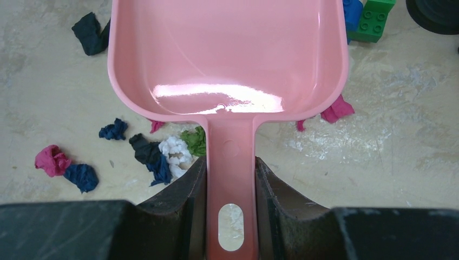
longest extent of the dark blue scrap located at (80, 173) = 6 cm
